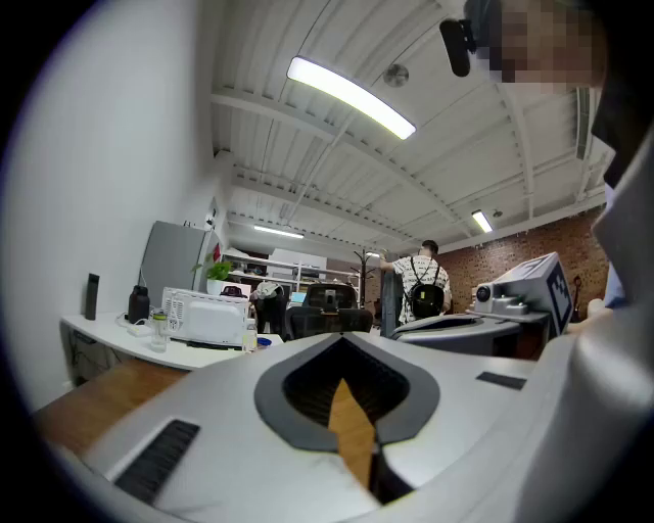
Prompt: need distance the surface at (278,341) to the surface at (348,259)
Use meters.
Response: Somewhere around 3.94 metres.

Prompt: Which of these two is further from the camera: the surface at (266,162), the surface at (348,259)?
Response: The farther one is the surface at (348,259).

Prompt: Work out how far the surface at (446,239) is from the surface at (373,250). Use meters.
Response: approx 2.14 metres

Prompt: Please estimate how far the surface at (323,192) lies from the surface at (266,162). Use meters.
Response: Close to 1.07 metres.

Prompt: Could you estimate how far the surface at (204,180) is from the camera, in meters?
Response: Looks like 1.44 metres.

